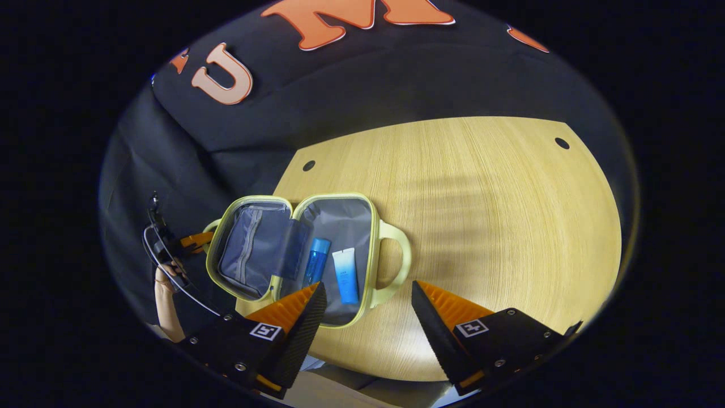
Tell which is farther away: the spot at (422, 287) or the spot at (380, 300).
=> The spot at (380, 300)
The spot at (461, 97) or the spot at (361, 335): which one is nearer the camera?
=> The spot at (361, 335)
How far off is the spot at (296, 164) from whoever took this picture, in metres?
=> 0.72 m
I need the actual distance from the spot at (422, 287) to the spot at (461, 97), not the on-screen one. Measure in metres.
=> 0.52 m
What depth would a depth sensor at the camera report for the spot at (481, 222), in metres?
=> 0.32 m
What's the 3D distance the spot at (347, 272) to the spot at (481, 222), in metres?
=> 0.29 m
